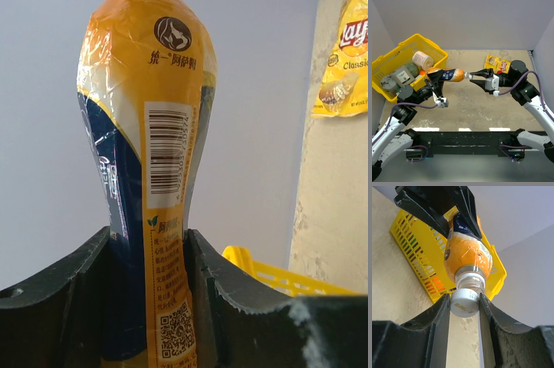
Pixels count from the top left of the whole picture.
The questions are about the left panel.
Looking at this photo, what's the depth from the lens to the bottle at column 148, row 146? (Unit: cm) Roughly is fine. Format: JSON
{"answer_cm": 10}
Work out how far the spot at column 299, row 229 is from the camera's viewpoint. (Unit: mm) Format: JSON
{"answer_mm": 677}
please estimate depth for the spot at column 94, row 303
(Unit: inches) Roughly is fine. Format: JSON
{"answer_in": 3}
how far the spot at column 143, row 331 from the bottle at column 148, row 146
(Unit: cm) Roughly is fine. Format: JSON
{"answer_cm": 6}
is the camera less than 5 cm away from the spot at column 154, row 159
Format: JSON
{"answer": false}
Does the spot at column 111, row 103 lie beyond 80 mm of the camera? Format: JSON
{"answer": true}
